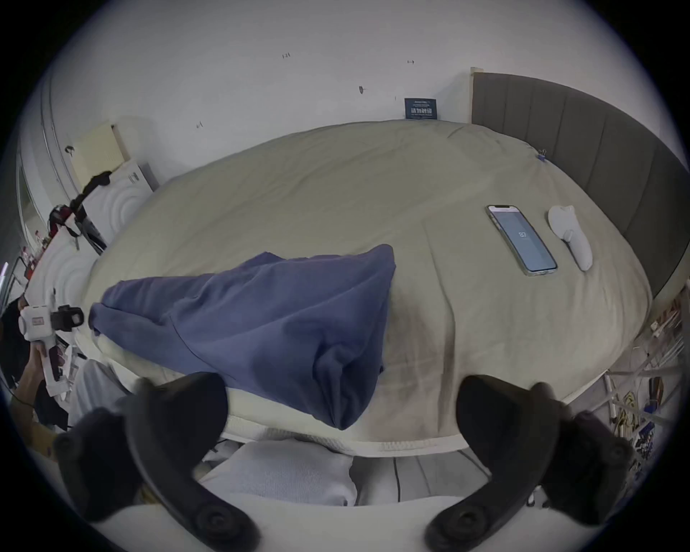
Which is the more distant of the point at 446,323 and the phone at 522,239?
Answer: The phone at 522,239
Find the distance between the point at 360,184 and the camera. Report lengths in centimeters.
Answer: 35.6 centimeters
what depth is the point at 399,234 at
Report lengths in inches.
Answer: 10.2 inches
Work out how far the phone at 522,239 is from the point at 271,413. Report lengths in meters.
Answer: 0.384 meters
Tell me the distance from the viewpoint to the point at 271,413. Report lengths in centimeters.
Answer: 15.3 centimeters
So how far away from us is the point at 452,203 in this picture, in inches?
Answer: 11.4 inches
